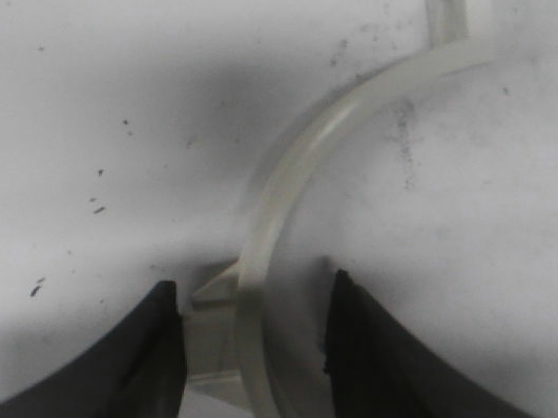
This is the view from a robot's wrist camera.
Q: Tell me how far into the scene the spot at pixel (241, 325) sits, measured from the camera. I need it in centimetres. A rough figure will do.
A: 12 centimetres.
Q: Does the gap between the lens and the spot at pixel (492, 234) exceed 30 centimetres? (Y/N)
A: N.
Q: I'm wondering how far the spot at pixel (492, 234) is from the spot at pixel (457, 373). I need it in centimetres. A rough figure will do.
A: 6 centimetres.
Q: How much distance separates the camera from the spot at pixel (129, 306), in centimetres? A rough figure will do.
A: 13 centimetres.
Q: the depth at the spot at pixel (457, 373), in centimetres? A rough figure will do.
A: 8 centimetres.
